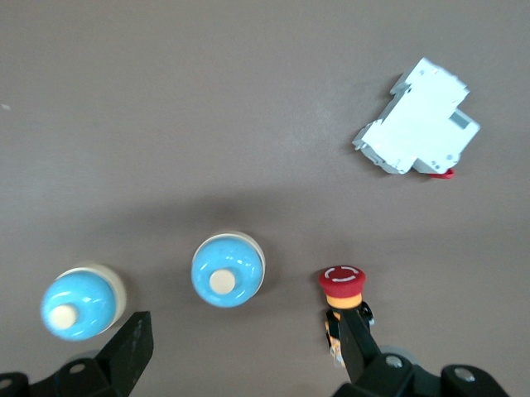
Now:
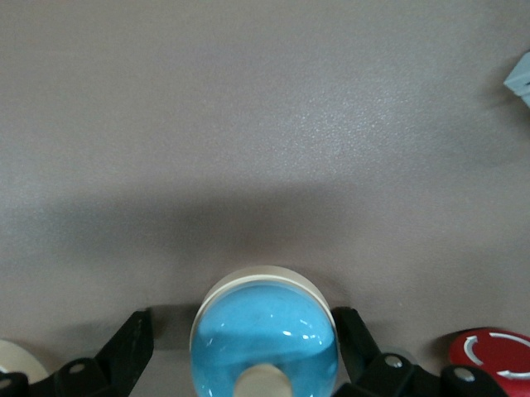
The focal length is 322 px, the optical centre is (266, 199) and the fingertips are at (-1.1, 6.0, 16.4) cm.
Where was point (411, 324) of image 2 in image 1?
[304, 263]
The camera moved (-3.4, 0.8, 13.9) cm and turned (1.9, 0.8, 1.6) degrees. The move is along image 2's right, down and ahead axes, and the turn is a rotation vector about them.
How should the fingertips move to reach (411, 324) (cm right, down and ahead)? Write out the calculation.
Same point in image 1: (304, 263)
Lens distortion: small
Without the rotation = (304, 263) rotated by (-1.9, -0.8, -1.6) degrees = (302, 273)
Parallax in x = 302 - 411 = -109 px
Pixels from centre = 302 - 266 = 36 px
Depth = (focal length · move right - pixels from centre · move ahead) / parallax = (322 · (-3.4) - 36 · 13.9) / (-109) = (-1094.8 - 500.4) / (-109) = -1595.2 / (-109) = 14.6 cm
Right of the camera = (x - centre x) · depth / focal length = (411 - 266) · 14.6 / 322 = 6.6 cm
Down from the camera = (y - centre y) · depth / focal length = (324 - 199) · 14.6 / 322 = 5.7 cm
From the fingertips = (right, down, depth) - fingertips = (6.6, 5.7, 14.6) - (-1.1, 6.0, 16.4) = (7.7, -0.3, -1.8) cm
Between the fingers? no
